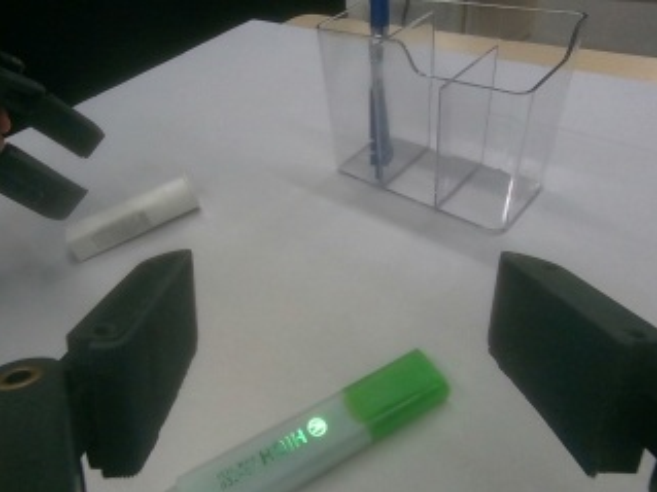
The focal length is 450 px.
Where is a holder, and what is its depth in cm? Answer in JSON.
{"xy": [445, 83], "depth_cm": 22.0}
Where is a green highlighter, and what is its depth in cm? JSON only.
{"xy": [297, 449], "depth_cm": 17.2}
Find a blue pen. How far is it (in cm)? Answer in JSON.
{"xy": [379, 134], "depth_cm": 27.4}
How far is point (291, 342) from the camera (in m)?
0.227
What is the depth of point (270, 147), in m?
0.368
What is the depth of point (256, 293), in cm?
25.5
